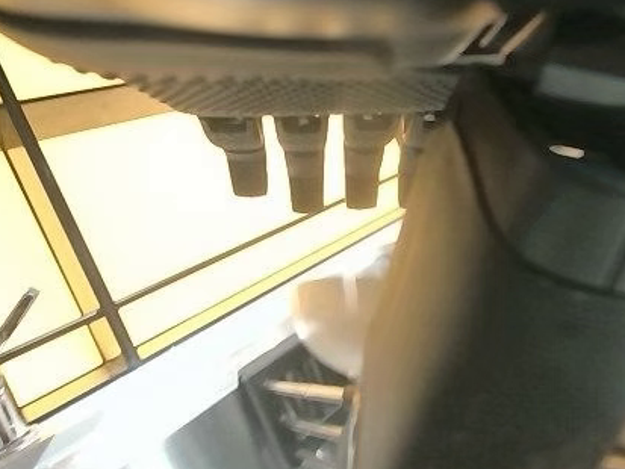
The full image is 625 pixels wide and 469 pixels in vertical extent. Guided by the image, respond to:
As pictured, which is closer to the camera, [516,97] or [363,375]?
[516,97]

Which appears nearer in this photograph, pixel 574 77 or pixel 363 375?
pixel 574 77

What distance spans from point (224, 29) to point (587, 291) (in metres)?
0.055

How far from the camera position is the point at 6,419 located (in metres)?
0.340

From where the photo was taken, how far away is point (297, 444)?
40.4 centimetres

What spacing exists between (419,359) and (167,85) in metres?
0.058

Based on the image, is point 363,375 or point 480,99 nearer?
point 480,99

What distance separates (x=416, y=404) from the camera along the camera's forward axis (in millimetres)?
76

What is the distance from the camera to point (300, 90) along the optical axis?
0.076 metres

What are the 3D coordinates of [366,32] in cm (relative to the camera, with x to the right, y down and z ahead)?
(0.7, -2.4, 5.6)

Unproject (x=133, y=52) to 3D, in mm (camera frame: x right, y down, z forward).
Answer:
(-23, -24, 62)

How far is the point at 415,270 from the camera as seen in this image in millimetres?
69

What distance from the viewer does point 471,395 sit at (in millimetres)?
69

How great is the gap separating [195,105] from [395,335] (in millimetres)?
53

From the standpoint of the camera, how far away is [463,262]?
2.41 inches

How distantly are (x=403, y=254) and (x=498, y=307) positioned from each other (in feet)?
0.057

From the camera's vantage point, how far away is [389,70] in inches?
2.65

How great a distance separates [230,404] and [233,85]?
0.375 metres

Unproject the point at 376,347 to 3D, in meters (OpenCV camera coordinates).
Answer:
(0.011, 0.020, 0.081)

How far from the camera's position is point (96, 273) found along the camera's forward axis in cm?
51.2
